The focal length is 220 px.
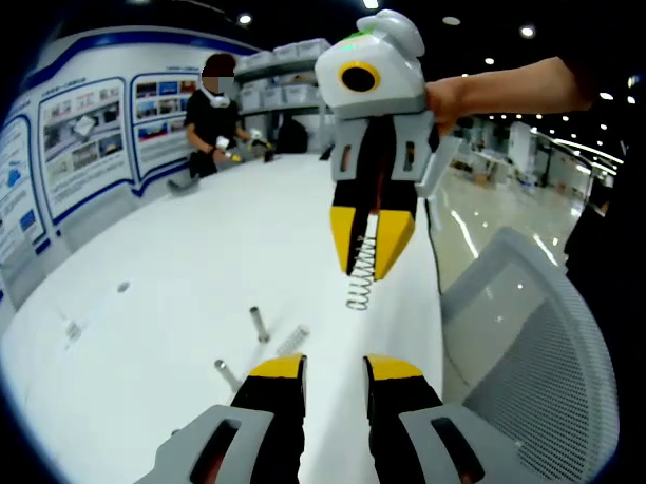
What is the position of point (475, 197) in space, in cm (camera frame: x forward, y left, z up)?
(349.5, -288.4, 87.7)

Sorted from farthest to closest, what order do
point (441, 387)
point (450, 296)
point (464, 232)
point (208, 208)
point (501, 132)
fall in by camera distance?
point (501, 132) → point (464, 232) → point (208, 208) → point (450, 296) → point (441, 387)

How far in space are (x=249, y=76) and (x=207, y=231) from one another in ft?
8.66

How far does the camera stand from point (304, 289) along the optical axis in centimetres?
35.5

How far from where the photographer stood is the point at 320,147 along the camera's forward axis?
2.22 meters

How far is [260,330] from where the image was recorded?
253mm

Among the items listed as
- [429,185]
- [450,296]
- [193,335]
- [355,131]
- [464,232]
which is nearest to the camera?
[429,185]

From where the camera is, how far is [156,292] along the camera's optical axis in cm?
33.4

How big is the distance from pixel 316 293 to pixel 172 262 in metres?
0.34

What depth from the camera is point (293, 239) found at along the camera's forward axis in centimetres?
49.5

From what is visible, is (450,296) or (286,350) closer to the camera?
(286,350)

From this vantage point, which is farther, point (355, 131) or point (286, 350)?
point (286, 350)

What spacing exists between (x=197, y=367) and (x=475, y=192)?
4958 mm

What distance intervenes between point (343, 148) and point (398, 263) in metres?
0.30

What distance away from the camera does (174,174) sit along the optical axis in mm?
1985

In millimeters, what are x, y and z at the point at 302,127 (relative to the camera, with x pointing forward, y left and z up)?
(2162, 226, 1227)

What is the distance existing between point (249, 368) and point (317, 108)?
8.186ft

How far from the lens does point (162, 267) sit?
0.40 metres

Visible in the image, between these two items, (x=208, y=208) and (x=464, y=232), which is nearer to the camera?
(x=208, y=208)

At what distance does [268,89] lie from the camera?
212.3 cm

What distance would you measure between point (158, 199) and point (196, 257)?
76.0 cm

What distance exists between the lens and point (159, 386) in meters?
0.18

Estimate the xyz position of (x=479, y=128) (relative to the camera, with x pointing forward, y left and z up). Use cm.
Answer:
(440.2, -420.0, 316.6)
